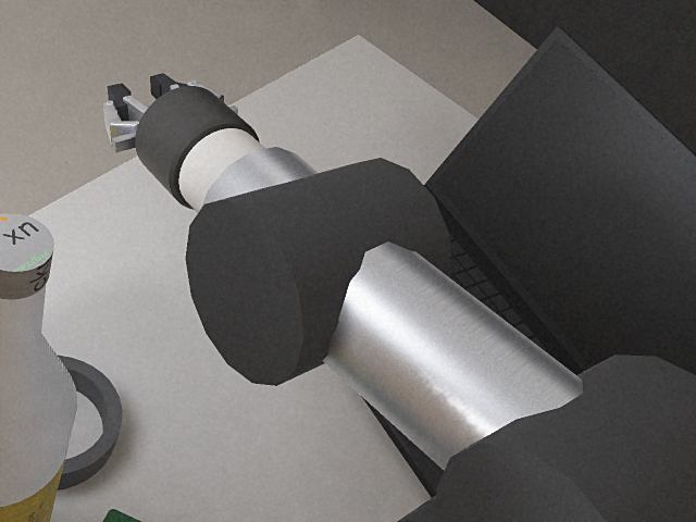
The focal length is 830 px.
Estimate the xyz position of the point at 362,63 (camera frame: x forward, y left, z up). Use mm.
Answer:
(1078, -19, 255)

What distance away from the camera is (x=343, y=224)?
443 mm

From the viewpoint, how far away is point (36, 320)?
346mm

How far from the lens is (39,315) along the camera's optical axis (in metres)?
0.347

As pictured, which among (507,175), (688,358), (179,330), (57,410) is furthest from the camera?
(507,175)

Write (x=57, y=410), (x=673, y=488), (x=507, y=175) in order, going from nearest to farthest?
1. (x=673, y=488)
2. (x=57, y=410)
3. (x=507, y=175)

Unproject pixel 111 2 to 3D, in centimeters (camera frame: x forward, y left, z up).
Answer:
(223.4, 63.4, 69.2)

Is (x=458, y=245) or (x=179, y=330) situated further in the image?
(x=458, y=245)

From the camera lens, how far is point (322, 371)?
0.722m

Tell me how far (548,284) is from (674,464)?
485mm

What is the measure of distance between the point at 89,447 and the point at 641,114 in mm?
567

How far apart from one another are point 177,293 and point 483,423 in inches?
15.43

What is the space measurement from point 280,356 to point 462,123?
69.1 cm

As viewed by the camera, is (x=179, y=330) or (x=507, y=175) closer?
(x=179, y=330)

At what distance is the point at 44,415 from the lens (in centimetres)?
38.1

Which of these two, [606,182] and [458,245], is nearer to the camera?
[606,182]

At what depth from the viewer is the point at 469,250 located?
2.899 ft

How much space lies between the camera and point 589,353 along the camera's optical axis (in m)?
0.819

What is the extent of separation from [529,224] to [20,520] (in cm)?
58.3

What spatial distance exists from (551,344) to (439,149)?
0.973 feet

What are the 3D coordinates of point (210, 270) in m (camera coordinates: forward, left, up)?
(0.471, 0.078, -0.005)

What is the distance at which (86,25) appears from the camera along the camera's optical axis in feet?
6.987

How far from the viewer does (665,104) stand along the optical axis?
2754 millimetres
